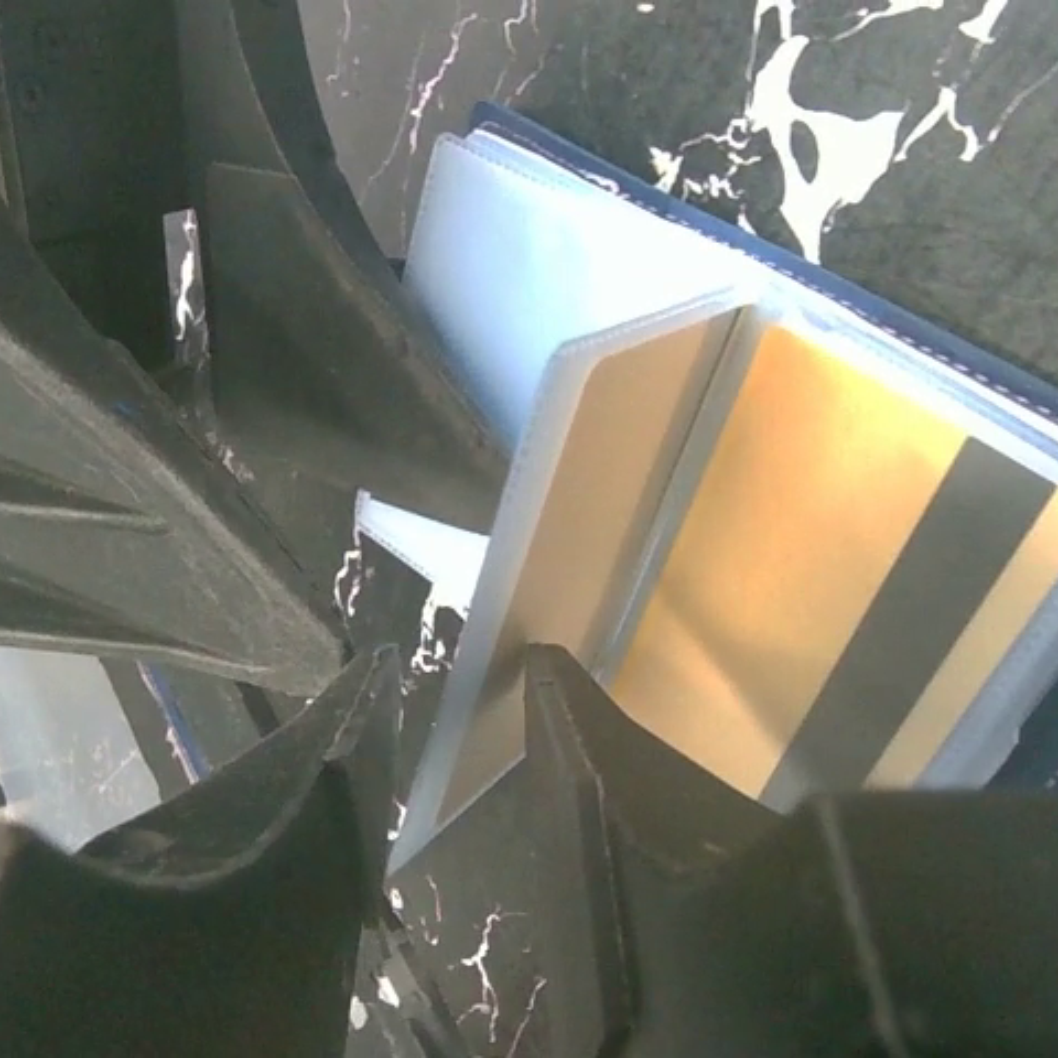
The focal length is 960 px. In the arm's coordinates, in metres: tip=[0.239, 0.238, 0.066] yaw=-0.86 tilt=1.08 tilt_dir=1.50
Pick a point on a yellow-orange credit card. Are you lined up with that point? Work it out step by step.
Yellow-orange credit card: at (876, 545)
Where the gripper would land, going straight down: (473, 657)
Offset right in the image ≈ 0.045 m
Offset up in the image ≈ 0.021 m
Image right, in the arm's axes = (cos(yaw), sin(yaw)) = (cos(-0.86), sin(-0.86)) = (0.652, -0.758)
Image up, in the arm's axes = (-sin(yaw), cos(yaw)) = (0.758, 0.652)
Move = offset right * image right + offset up * image up = 0.045 * (0.652, -0.758) + 0.021 * (0.758, 0.652) = (0.045, -0.020) m
New position = tip + move = (0.239, 0.238) + (0.045, -0.020) = (0.284, 0.218) m
Length of the move = sqrt(0.045^2 + (-0.020)^2) = 0.049 m
Lined up (within 0.02 m)? 0.049 >= 0.02, so no
